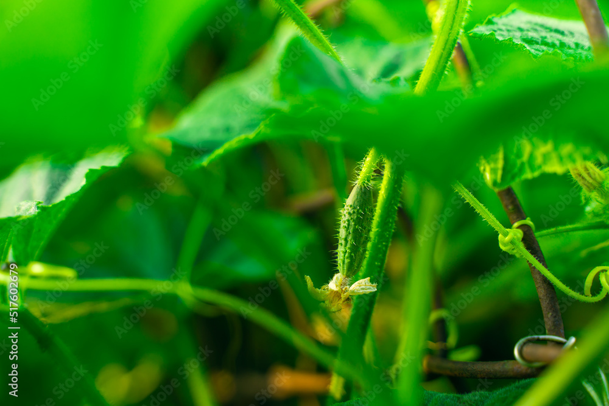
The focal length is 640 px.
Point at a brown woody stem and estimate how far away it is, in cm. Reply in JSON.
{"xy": [537, 253], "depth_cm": 27.5}
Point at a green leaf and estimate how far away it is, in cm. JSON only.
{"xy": [539, 34], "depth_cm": 28.7}
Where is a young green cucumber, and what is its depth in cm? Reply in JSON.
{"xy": [355, 229], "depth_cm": 25.5}
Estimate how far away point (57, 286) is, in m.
0.41
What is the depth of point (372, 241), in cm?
26.9
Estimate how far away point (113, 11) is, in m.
0.38
